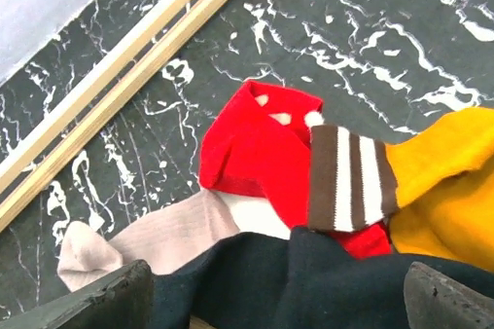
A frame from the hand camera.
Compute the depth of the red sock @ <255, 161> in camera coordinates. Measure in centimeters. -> 27.7
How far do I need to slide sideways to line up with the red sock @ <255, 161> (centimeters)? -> left by 1.8
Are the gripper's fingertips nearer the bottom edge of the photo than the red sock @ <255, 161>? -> yes
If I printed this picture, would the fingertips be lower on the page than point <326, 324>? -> no
